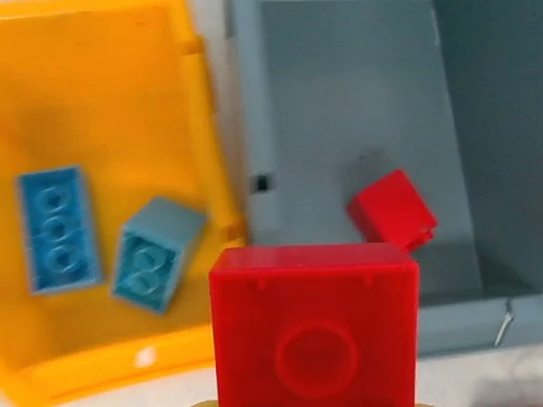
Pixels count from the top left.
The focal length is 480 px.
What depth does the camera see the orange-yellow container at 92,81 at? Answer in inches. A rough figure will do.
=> 10 in
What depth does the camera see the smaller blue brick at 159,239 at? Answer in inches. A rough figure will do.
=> 9 in
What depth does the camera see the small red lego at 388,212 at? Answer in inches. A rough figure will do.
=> 10 in
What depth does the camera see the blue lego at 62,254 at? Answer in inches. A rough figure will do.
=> 10 in
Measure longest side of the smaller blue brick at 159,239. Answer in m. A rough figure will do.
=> 0.06 m
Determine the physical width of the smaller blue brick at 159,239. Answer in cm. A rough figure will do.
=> 3 cm
